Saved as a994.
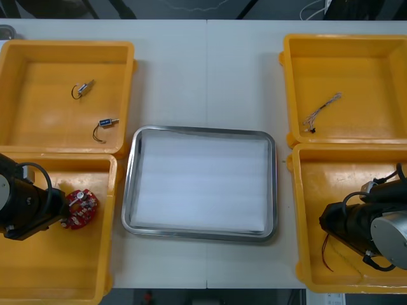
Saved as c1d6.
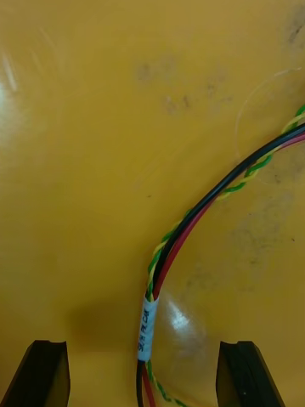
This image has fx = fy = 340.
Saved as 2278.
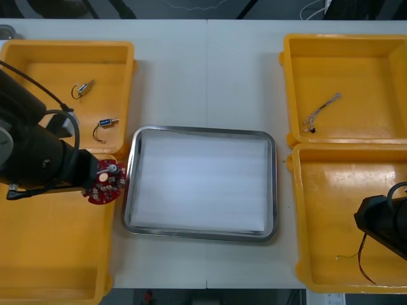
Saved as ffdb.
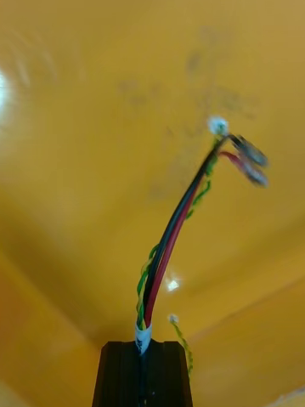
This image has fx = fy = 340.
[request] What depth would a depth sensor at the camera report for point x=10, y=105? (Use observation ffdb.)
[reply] roughly 17.7 cm
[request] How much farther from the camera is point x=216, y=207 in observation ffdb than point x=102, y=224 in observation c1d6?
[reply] 10.8 cm
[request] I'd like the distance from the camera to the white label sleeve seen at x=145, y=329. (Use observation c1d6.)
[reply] roughly 10.9 cm
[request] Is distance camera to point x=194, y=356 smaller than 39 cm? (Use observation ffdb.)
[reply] yes
